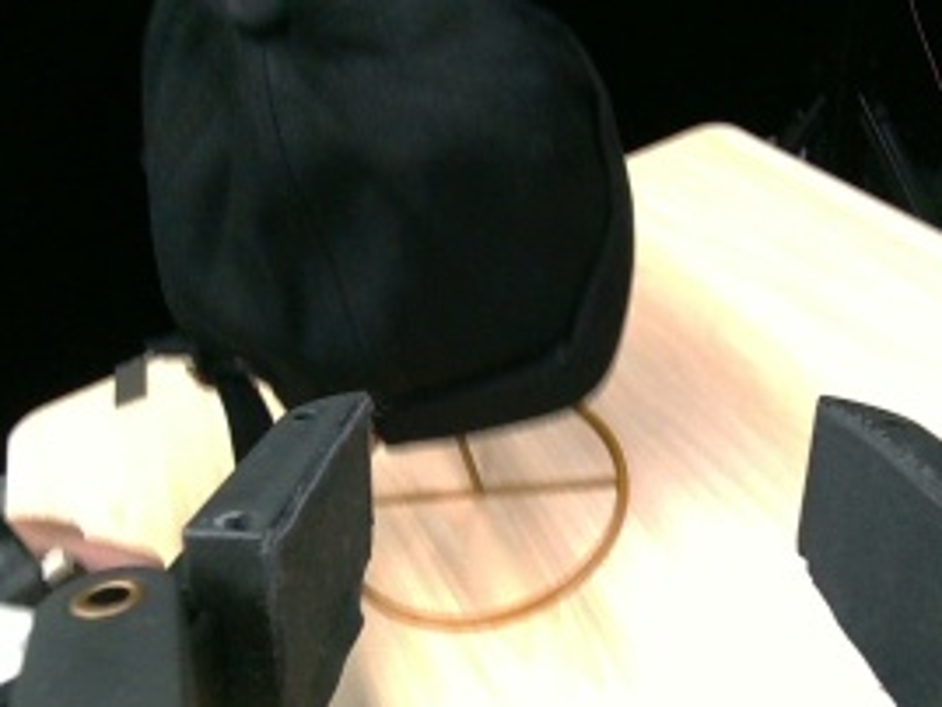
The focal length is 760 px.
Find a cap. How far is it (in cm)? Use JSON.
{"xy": [386, 194], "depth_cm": 21.0}
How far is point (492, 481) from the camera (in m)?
0.405
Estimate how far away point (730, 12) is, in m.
1.346
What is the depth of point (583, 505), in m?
0.382
